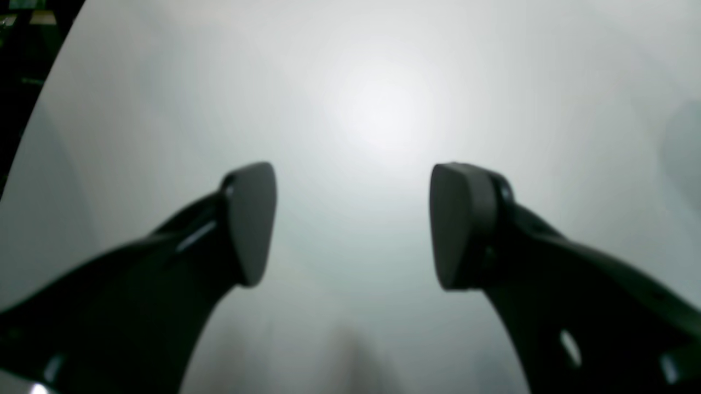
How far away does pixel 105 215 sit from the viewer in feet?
0.776

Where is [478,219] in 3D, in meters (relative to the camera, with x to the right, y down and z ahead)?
(0.030, 0.005, 0.073)

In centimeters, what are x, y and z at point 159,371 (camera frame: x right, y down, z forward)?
(-3.9, 3.4, 5.9)

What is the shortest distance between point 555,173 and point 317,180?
7.59 inches

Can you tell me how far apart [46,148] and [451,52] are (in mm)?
360

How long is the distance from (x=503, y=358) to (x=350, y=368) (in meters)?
0.109

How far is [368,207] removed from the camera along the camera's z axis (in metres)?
0.238

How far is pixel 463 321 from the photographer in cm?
21.8

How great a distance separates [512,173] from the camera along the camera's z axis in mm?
241

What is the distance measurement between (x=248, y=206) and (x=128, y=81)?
26.6cm

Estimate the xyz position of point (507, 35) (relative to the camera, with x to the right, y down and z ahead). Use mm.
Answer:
(137, -149, 267)

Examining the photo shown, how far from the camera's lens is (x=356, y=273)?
227mm

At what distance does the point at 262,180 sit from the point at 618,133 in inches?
11.71

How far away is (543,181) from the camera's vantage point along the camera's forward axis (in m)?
0.239

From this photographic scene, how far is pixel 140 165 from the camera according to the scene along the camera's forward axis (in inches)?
9.63

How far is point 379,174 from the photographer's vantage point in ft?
0.798

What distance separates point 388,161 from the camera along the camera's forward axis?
0.246 metres

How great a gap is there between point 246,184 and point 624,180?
29.2 cm
